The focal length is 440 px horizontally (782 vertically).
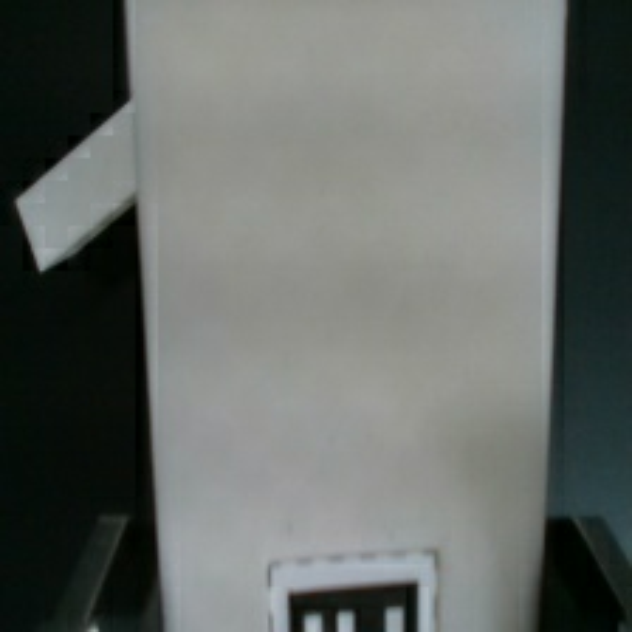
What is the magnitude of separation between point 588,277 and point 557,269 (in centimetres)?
1.6

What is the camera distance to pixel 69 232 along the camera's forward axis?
0.198 m

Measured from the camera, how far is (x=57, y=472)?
24.5 cm

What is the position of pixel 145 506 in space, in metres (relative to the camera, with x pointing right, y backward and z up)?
(-0.097, -0.248, -0.061)

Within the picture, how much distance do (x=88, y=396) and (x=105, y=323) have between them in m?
0.026

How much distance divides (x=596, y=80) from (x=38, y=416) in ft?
0.996

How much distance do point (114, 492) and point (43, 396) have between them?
1.83 inches

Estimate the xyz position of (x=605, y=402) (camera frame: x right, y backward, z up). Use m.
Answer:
(0.153, -0.241, -0.028)

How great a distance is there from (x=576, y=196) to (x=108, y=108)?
0.235 m

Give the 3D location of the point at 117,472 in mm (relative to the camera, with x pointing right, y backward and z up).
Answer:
(-111, -245, -50)

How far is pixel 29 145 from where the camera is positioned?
0.222 metres

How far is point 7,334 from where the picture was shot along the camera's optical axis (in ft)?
0.769

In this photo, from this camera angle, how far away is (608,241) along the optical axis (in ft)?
0.753

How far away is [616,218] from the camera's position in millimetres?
228

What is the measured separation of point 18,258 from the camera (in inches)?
9.03

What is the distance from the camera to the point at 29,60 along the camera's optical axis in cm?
21.7

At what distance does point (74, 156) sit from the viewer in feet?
0.634

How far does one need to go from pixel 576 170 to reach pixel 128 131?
214 millimetres
